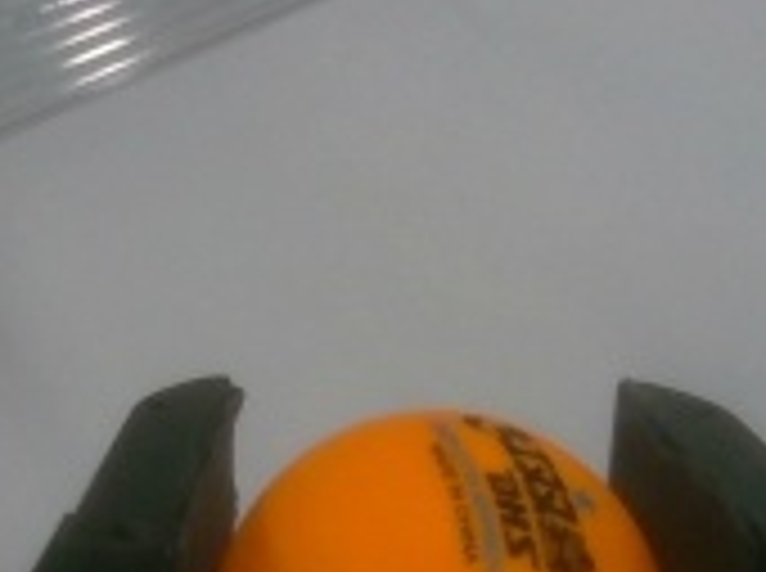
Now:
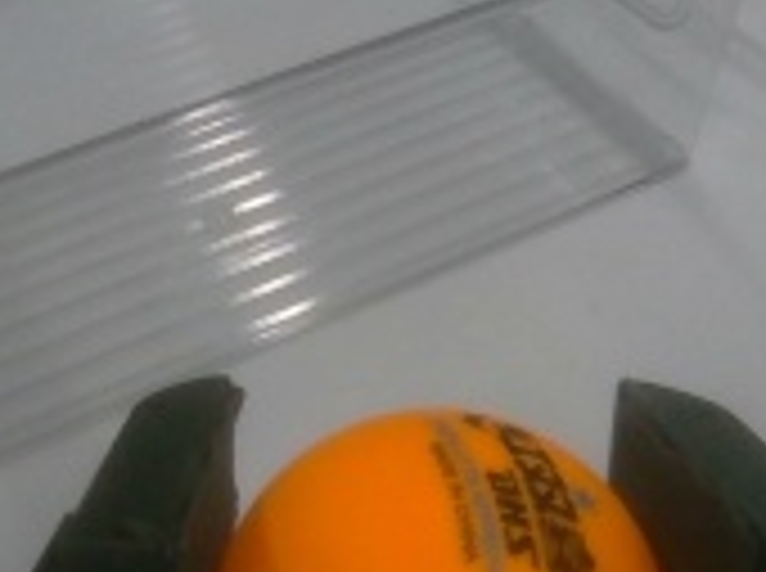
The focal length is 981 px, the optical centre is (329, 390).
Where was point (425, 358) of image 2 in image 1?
[204, 107]
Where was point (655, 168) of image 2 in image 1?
out of view
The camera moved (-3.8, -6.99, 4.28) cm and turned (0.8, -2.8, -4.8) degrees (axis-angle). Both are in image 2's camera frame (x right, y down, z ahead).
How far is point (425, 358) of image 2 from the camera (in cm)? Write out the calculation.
Same point in image 1: (204, 107)
Lens distortion: small
Without the rotation = (204, 107) rotated by (-0.8, 2.8, 4.8) degrees = (276, 116)
Parallax in y = 116 - 358 = -242 px
Pixels from centre = 116 - 390 = -274 px
Depth = (focal length * move down - pixels from centre * move ahead) / parallax = (981 * (-6.99) - (-274) * 4.28) / (-242) = (-6857.19 - (-1172.72)) / (-242) = -5684.47 / (-242) = 23.5 cm
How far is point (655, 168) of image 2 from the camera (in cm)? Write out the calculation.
Same point in image 1: out of view, so can't triangulate
Estimated depth: about 26.7 cm
